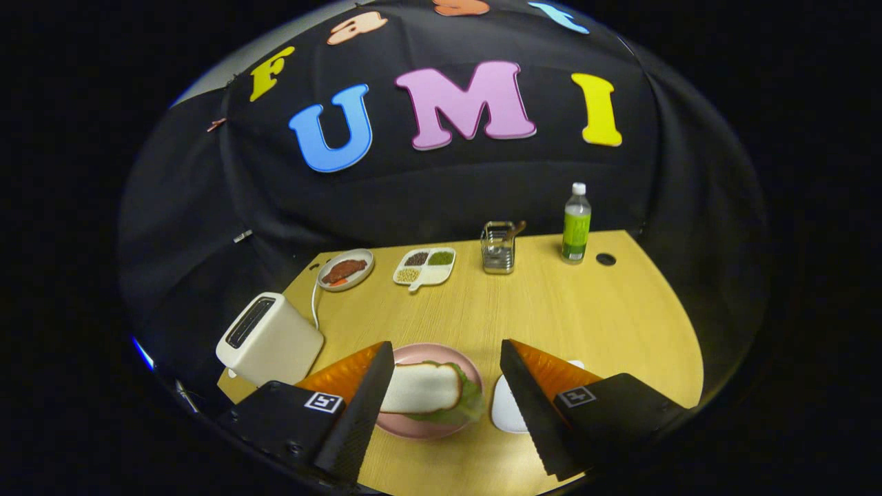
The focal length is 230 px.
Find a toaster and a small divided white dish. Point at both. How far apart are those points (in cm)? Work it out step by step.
Toaster: at (271, 343), depth ~ 27.9 cm
Small divided white dish: at (424, 274), depth ~ 57.3 cm
Offset across the image ~ 28.2 cm
Depth offset = 57.3 - 27.9 = 29.4 cm
Distance = sqrt(offset across the image**2 + depth offset**2) = sqrt(28.2**2 + 29.4**2) = 40.7 cm
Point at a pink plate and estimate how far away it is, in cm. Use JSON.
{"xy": [402, 355], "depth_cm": 36.0}
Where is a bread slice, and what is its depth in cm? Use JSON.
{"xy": [424, 391], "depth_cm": 28.9}
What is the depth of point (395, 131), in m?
0.54
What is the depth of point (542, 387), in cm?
8.3
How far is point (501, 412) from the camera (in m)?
0.24
